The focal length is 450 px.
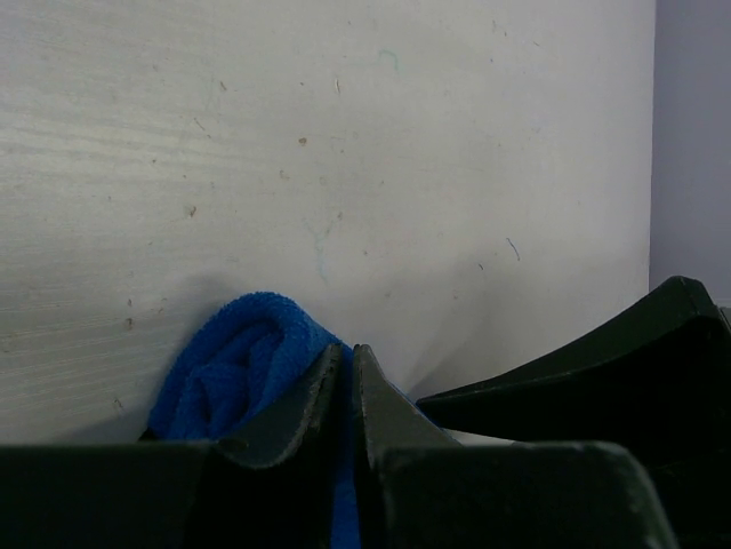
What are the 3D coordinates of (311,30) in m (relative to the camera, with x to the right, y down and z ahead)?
(-0.022, -0.090, 0.160)

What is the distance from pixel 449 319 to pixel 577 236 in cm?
21.0

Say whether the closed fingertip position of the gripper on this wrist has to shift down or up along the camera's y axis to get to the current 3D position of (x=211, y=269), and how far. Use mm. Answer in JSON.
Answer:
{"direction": "up", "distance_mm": 27}

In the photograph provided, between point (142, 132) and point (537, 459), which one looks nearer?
point (537, 459)

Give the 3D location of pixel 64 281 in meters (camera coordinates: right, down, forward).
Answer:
(-0.075, 0.001, 0.108)

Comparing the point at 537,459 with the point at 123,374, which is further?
the point at 123,374

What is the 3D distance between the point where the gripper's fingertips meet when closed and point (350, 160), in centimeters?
7.7

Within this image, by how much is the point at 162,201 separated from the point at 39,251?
32 mm

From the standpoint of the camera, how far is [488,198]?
0.263 m

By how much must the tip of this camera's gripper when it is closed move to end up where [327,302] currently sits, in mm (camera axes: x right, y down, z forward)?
(-9, -15, 24)

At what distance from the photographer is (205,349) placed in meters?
0.129

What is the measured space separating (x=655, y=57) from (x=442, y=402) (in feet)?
2.220

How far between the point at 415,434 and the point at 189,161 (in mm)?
100

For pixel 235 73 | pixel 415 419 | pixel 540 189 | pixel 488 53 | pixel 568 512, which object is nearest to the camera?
pixel 568 512

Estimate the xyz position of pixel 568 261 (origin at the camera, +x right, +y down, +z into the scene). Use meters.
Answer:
(0.163, -0.014, 0.371)

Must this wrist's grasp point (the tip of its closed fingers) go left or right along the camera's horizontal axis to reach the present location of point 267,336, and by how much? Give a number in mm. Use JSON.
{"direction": "left", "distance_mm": 22}

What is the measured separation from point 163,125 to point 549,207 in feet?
0.939

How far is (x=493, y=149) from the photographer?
0.267 metres

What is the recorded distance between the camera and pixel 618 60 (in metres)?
0.459

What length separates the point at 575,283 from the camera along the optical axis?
386 mm

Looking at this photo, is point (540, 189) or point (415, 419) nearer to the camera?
point (415, 419)

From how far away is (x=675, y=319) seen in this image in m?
0.150

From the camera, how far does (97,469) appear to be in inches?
1.27

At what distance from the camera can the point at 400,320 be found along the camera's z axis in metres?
0.207

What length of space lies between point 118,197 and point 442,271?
0.510ft

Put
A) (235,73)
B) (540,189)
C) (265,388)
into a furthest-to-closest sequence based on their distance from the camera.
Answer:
(540,189)
(235,73)
(265,388)

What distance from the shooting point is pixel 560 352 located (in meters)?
0.185
